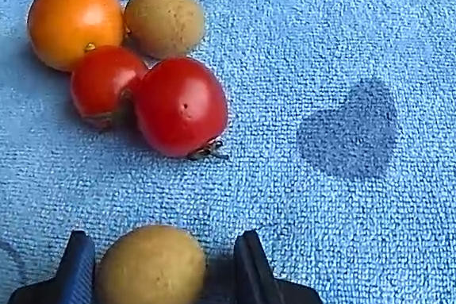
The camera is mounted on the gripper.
how wide the red tomato located at (180, 100) is?
Answer: 2.6cm
The tan fruit located at (149, 278) — depth?
1: 5.1cm
2: 2.4cm
3: 10.9cm
4: 1.1cm
Answer: 3
What's the spatial distance between the tan fruit located at (149, 278) and the red tomato located at (180, 100)?
1: 2.9cm
2: 5.2cm
Answer: 2
